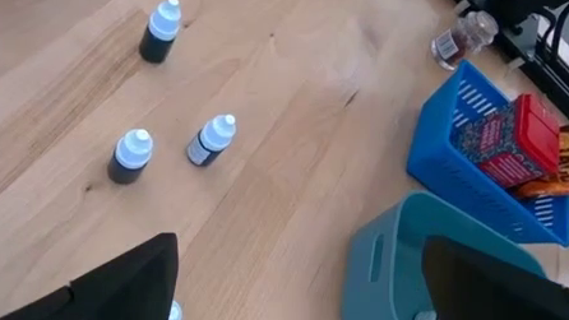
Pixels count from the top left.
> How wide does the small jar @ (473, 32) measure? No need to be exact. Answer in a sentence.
The breadth of the small jar @ (473, 32) is about 4 cm.
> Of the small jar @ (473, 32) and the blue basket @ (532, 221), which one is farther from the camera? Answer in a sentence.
Of the blue basket @ (532, 221) and the small jar @ (473, 32), the more remote from the camera is the small jar.
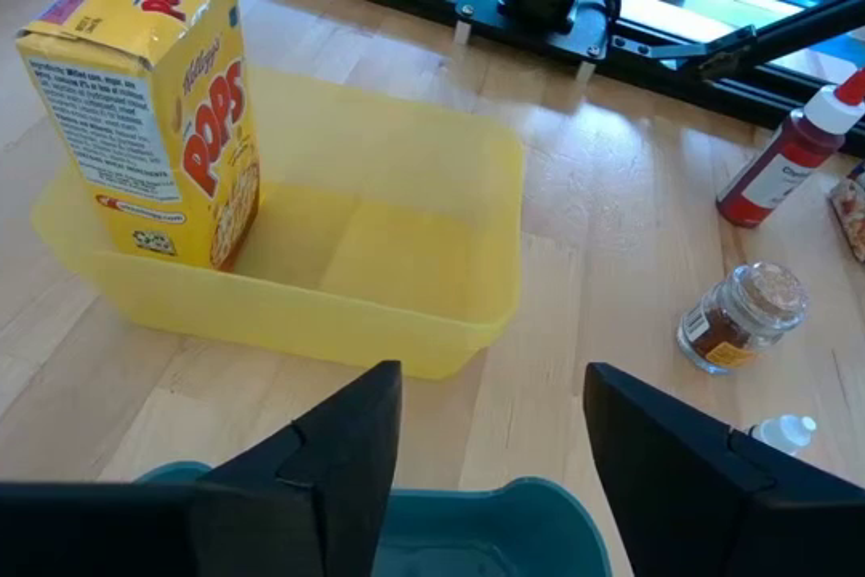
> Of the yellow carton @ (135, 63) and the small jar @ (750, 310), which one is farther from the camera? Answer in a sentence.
Of the small jar @ (750, 310) and the yellow carton @ (135, 63), the more remote from the camera is the small jar.
